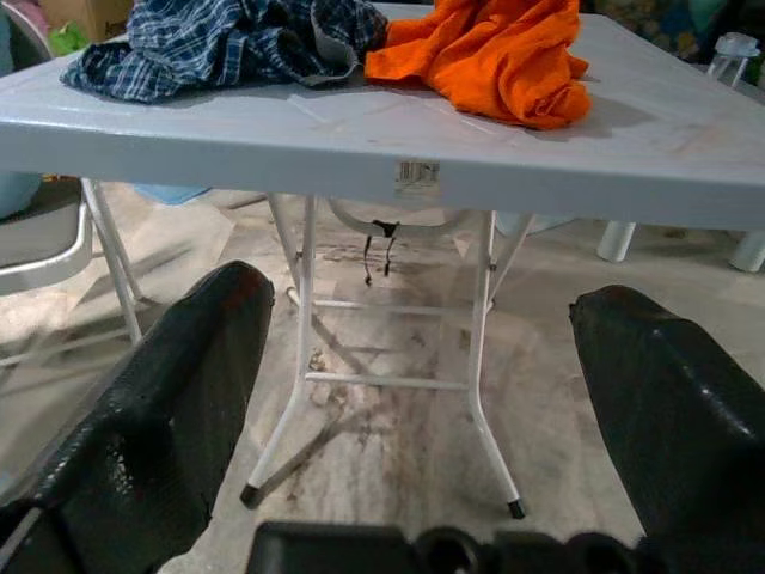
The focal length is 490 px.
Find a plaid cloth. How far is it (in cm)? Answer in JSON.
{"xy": [184, 44], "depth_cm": 43.5}
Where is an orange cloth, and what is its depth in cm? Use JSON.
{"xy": [495, 56], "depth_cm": 41.1}
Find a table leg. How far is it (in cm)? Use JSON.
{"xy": [256, 481], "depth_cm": 89.2}
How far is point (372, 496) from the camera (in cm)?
91.2
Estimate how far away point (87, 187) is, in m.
0.932
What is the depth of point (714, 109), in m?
0.502
